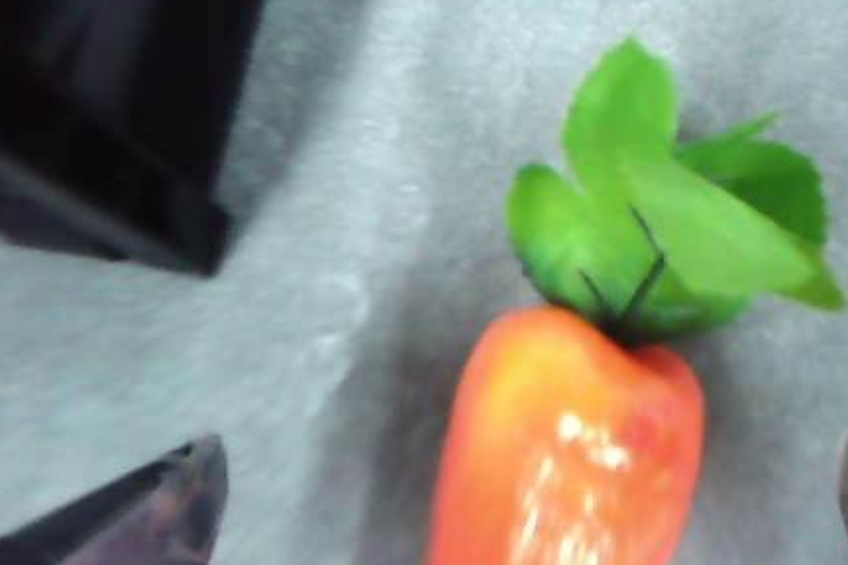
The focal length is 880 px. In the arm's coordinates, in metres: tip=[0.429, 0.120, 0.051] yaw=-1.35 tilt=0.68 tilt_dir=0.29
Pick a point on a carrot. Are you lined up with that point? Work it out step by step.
Carrot: pixel (562, 528)
Where the gripper would land if lowered straight down: (536, 458)
Offset right in the image ≈ 0.004 m
Offset up in the image ≈ -0.010 m
Image right, in the arm's axes = (cos(yaw), sin(yaw)) = (cos(-1.35), sin(-1.35)) = (0.219, -0.976)
Image up, in the arm's axes = (-sin(yaw), cos(yaw)) = (0.976, 0.219)
Move = offset right · image right + offset up · image up = 0.004 · (0.219, -0.976) + (-0.010) · (0.976, 0.219) = (-0.009, -0.006) m
Goal = tip + move = (0.429, 0.120) + (-0.009, -0.006) = (0.420, 0.114) m
Length of the move = √((-0.009)² + (-0.006)²) = 0.011 m
Lined up (within 0.02 m)? 0.011 < 0.02, so yes
